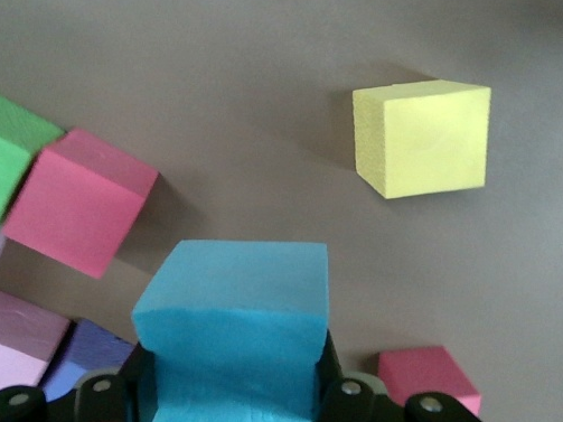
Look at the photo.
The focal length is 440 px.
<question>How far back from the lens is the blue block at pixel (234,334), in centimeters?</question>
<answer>Approximately 12.8 centimetres.</answer>
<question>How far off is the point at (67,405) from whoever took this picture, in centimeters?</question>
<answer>Close to 11.4 centimetres.</answer>
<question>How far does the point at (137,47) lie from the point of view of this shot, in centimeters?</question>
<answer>26.2 centimetres from the camera.</answer>
